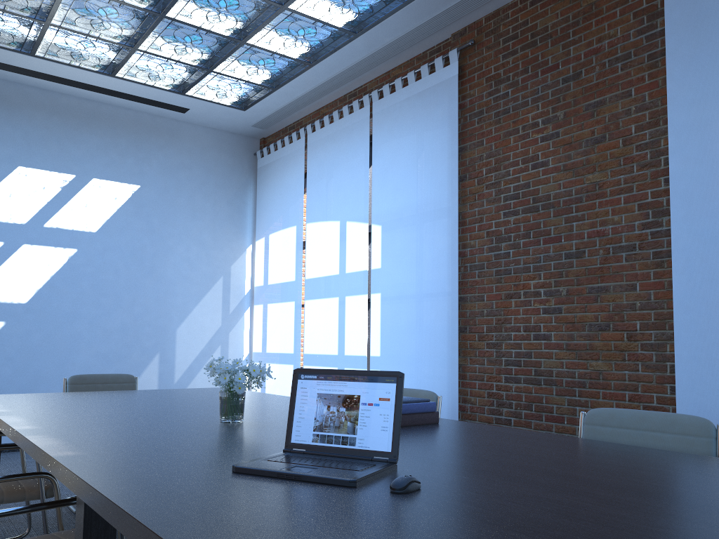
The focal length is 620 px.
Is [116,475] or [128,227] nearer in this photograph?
[116,475]

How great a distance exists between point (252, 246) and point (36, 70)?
322 centimetres

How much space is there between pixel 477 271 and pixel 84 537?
154 inches

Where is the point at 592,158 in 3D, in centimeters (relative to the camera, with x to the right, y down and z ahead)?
(165, -97, 442)

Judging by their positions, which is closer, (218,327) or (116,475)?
(116,475)

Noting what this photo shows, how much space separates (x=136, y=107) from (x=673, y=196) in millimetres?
6131

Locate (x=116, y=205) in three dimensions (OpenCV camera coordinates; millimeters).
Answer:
(-2886, -1060, 7403)

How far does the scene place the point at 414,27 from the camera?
18.1 ft

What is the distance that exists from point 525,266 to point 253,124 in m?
4.59

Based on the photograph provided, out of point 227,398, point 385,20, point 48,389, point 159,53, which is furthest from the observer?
point 48,389

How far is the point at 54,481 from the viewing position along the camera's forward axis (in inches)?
101

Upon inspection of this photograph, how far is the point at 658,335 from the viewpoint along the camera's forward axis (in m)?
3.96

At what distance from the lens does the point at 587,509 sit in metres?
1.38

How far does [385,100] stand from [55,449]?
5017 mm

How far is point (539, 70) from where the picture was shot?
190 inches

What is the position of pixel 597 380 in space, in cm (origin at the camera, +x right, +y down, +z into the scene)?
(164, 59, 428)

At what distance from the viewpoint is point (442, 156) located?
18.2 ft

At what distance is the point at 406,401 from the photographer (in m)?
2.79

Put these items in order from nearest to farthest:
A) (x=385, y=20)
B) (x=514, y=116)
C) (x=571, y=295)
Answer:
(x=571, y=295) → (x=514, y=116) → (x=385, y=20)

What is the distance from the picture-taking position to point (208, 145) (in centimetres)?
815

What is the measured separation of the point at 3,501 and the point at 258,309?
511 cm

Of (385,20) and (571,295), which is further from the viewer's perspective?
(385,20)

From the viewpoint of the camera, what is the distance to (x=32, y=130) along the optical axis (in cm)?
690
